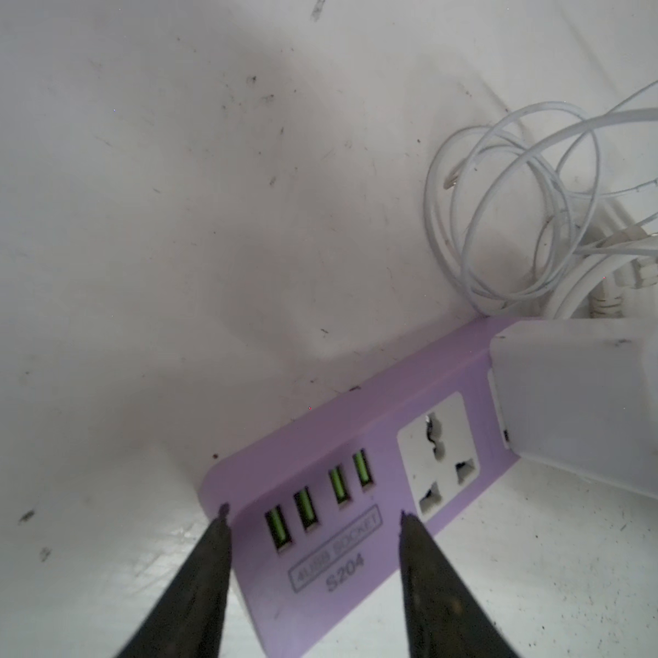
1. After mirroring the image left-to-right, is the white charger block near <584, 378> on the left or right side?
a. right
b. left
b
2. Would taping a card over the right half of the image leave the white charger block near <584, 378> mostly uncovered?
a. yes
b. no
b
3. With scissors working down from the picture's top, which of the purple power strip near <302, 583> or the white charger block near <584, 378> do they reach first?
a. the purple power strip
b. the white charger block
b
